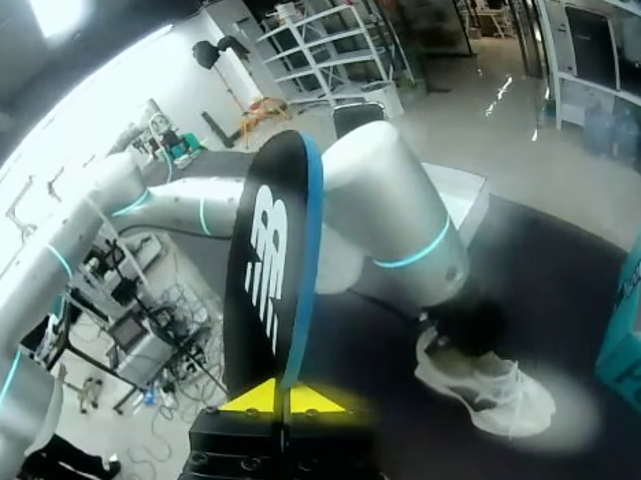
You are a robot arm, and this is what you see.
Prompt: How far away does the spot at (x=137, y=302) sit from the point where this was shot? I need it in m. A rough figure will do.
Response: 2.0

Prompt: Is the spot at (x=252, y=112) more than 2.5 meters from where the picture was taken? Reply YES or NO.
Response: YES

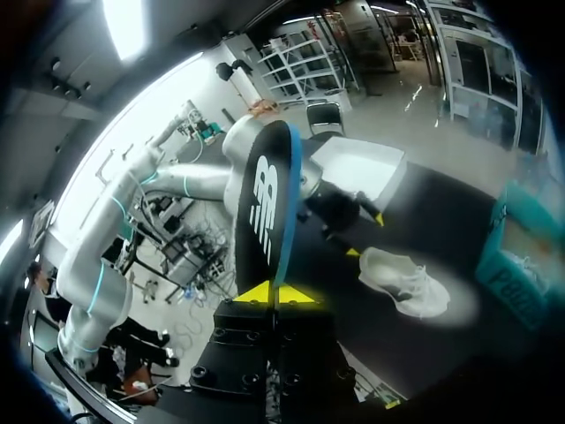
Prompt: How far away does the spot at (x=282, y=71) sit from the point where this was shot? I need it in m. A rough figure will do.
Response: 3.9

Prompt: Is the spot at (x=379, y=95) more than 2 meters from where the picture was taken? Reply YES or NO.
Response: YES

